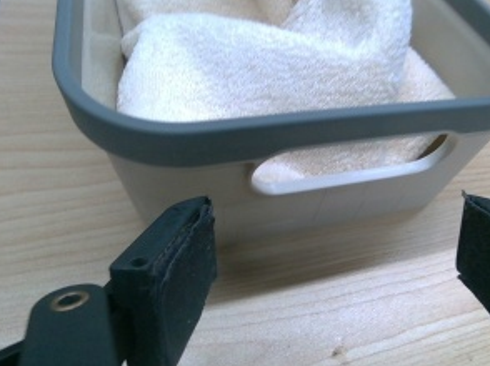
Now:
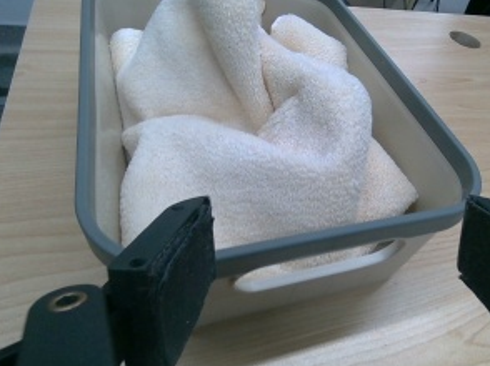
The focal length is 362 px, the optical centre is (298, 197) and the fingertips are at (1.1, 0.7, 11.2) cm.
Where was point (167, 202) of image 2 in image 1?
[171, 102]
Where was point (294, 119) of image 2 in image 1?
[320, 9]
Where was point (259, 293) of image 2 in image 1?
[281, 198]
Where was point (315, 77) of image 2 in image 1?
out of view
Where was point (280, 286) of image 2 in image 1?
[306, 191]
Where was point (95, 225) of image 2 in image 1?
[82, 92]
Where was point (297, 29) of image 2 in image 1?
out of view
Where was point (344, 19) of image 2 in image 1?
out of view
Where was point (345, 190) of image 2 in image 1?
[383, 85]
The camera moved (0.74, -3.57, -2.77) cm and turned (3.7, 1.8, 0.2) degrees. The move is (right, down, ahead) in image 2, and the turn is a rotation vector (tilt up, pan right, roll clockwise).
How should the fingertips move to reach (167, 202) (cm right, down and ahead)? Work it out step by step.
In image 1: (171, 102)
Lens distortion: small
Without the rotation = (171, 102) rotated by (-3.7, -1.8, -0.2) degrees = (160, 126)
Disparity in y = 126 - 202 = -76 px
Pixels from centre = 126 - 197 = -71 px
Depth = (focal length * move down - pixels from centre * move ahead) / disparity = (362 * (-3.57) - (-71) * (-2.77)) / (-76) = (-1292.34 - 196.67) / (-76) = -1489.01 / (-76) = 19.6 cm
Right of the camera = (x - centre x) * depth / focal length = (167 - 298) * 19.6 / 362 = -7.1 cm
Down from the camera = (y - centre y) * depth / focal length = (202 - 197) * 19.6 / 362 = 0.3 cm
From the fingertips = (right, down, depth) - fingertips = (-7.1, 0.3, 19.6) - (1.1, 0.7, 11.2) = (-8.2, -0.4, 8.4) cm
Is that point where the fingertips would close? no
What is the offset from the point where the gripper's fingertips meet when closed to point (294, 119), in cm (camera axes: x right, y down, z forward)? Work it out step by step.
In image 1: (320, 9)
Lens distortion: small
Without the rotation = (320, 9) rotated by (-3.7, -1.8, -0.2) degrees = (308, 38)
Disparity in y = 38 - 119 = -81 px
Pixels from centre = 38 - 197 = -159 px
Depth = (focal length * move down - pixels from centre * move ahead) / disparity = (362 * (-3.57) - (-159) * (-2.77)) / (-81) = (-1292.34 - 440.43) / (-81) = -1732.77 / (-81) = 21.4 cm
Right of the camera = (x - centre x) * depth / focal length = (294 - 298) * 21.4 / 362 = -0.2 cm
Down from the camera = (y - centre y) * depth / focal length = (119 - 197) * 21.4 / 362 = -4.6 cm
From the fingertips = (right, down, depth) - fingertips = (-0.2, -4.6, 21.4) - (1.1, 0.7, 11.2) = (-1.3, -5.3, 10.2) cm
Is that point where the fingertips would close? no
